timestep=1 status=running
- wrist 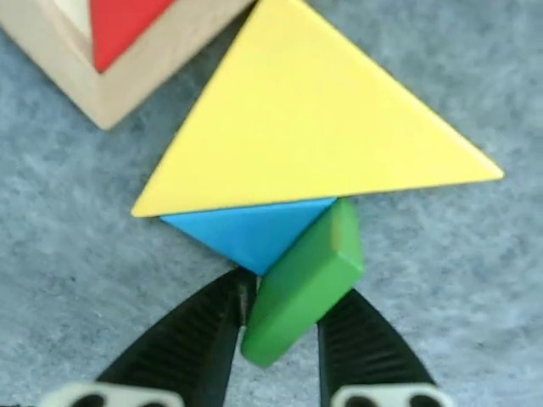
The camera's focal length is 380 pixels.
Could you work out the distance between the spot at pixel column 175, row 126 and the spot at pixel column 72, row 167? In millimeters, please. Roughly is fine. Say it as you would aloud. Thirty-three millimetres
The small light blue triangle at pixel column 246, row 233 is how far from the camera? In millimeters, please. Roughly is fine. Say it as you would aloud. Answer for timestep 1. One hundred five millimetres
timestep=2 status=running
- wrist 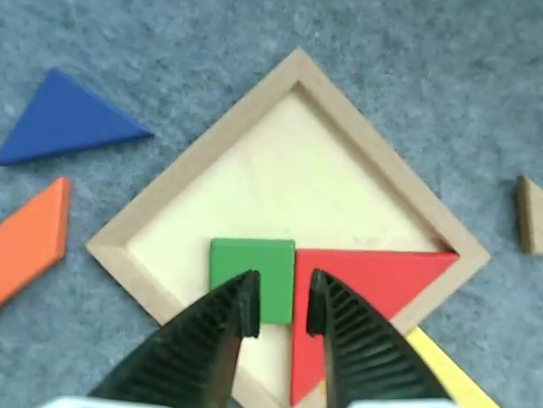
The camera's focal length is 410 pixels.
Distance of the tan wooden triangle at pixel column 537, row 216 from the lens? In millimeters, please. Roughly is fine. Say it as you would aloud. One hundred sixty-seven millimetres
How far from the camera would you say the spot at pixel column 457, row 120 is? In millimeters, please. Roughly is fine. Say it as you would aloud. One hundred seventy-six millimetres
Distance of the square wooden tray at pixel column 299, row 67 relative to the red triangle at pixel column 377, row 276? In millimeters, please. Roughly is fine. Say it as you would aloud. Ninety-three millimetres
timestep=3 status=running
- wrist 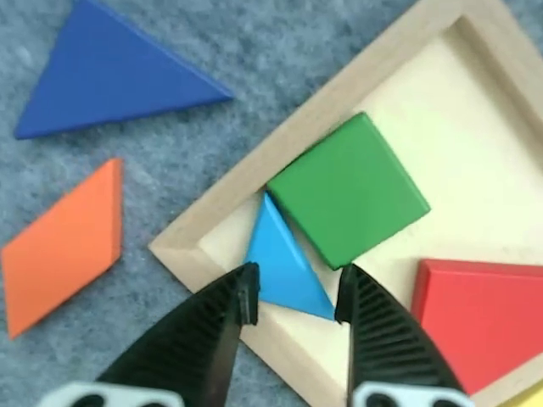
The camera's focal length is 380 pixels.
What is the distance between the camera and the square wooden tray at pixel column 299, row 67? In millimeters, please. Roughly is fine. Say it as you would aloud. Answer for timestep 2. One hundred sixty-nine millimetres
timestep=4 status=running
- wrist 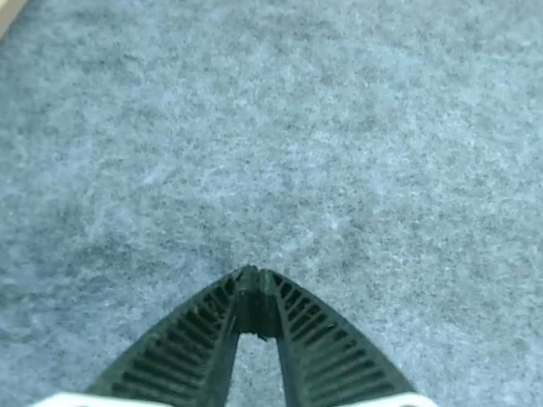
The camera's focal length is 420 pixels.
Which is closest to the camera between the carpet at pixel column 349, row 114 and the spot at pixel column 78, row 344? The spot at pixel column 78, row 344
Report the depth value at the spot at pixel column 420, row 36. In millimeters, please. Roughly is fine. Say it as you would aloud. One hundred eighty-one millimetres
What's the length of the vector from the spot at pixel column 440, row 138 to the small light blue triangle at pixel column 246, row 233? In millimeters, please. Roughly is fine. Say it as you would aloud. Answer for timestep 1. Fifty-four millimetres
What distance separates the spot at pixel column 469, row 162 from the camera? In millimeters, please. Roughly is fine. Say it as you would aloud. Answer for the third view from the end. One hundred seventy-seven millimetres
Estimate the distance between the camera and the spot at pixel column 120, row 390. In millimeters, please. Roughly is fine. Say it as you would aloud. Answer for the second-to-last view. Seventy-two millimetres
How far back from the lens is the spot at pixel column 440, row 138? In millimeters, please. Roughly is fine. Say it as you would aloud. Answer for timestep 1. Eighty-seven millimetres
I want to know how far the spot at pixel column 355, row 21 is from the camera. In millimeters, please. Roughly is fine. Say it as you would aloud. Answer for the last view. One hundred seventy-seven millimetres
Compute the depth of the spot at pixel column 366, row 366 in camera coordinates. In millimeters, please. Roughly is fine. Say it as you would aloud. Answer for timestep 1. Eighty-three millimetres
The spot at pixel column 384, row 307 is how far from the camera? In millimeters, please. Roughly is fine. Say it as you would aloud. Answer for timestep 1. One hundred twenty-two millimetres
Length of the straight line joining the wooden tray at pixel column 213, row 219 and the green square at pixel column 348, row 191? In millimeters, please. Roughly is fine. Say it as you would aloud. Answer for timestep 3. Forty-two millimetres
